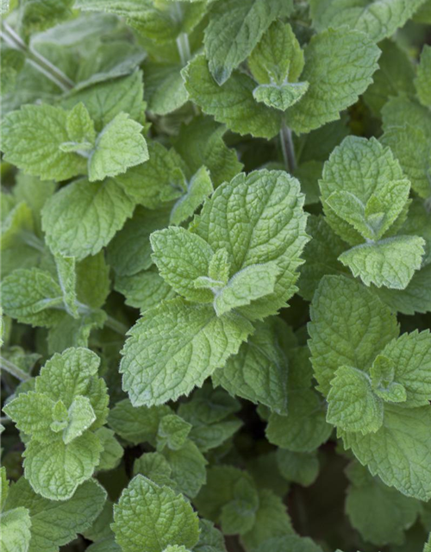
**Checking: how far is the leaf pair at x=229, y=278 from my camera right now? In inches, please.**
10.8 in.

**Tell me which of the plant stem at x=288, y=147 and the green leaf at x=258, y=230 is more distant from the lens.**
The plant stem.

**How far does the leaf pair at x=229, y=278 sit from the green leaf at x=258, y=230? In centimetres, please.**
1.6 cm.

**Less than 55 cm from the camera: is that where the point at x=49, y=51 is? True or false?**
True.

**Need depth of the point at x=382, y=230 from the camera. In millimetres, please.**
283 mm.

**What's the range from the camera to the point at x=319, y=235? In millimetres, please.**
296 mm.

